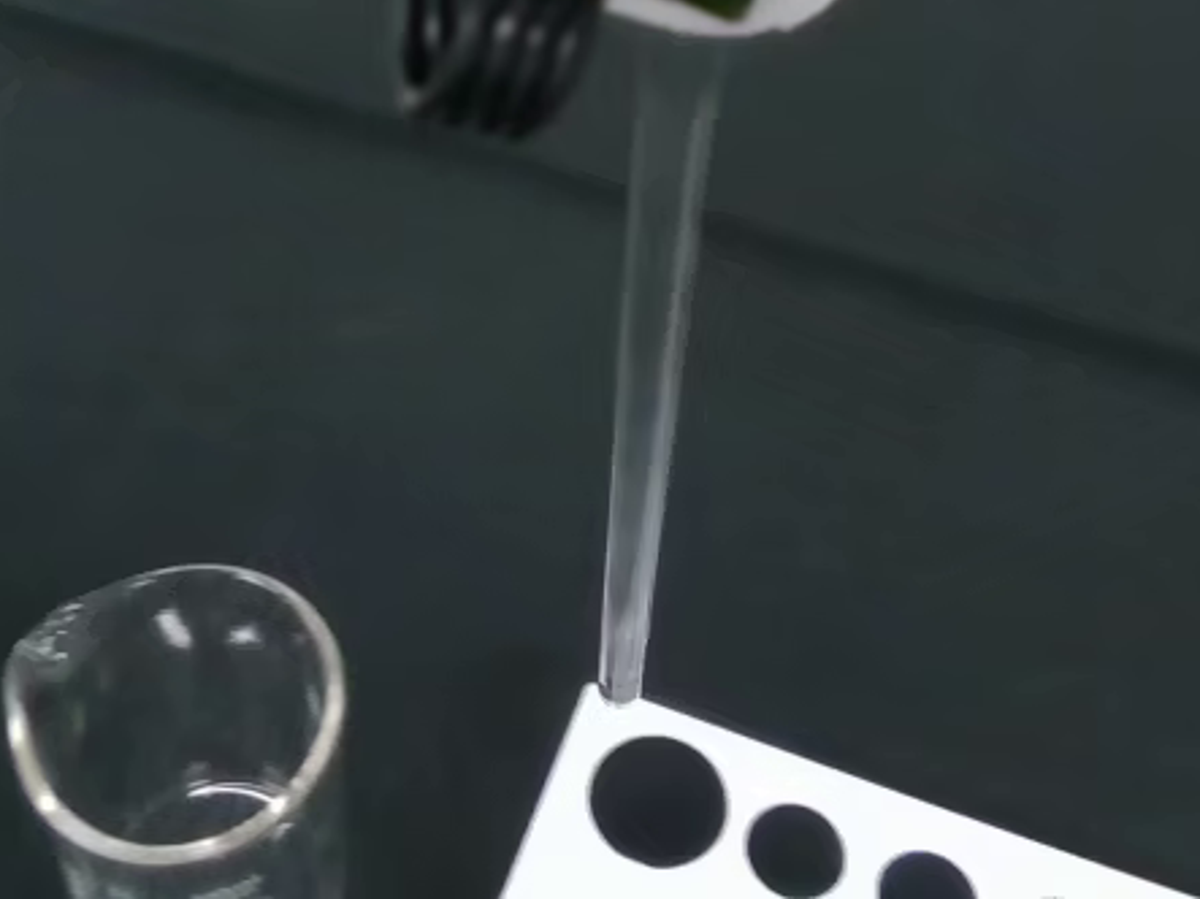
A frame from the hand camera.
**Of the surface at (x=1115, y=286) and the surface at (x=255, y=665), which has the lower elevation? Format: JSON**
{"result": "surface at (x=1115, y=286)"}

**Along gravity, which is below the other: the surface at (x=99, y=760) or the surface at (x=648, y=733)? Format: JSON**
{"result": "surface at (x=99, y=760)"}

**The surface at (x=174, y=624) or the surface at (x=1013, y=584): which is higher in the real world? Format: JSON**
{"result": "surface at (x=174, y=624)"}

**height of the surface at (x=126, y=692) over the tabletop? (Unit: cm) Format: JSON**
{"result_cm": 6.5}

